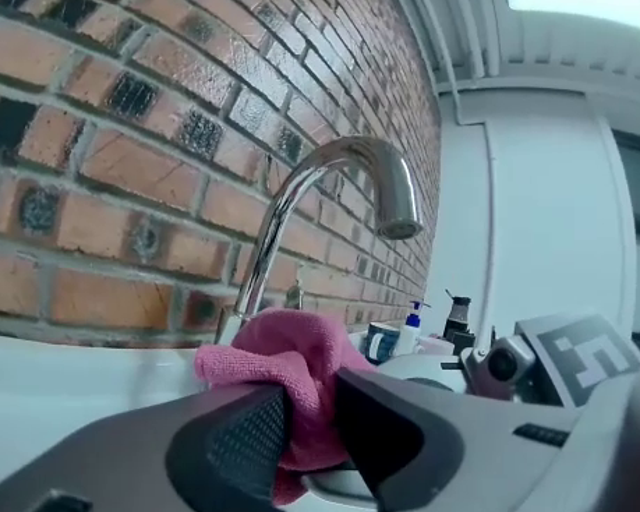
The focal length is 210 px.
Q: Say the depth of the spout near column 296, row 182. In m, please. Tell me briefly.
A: 0.176 m.
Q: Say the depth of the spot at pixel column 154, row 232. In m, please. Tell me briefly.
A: 0.169 m.
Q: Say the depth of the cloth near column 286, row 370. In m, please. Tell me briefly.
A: 0.089 m.
